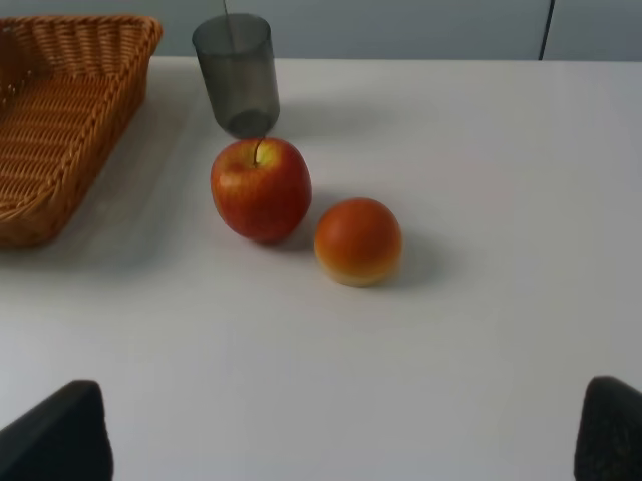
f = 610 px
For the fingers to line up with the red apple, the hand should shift 3.9 centimeters left.
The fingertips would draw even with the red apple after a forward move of 33.5 centimeters.
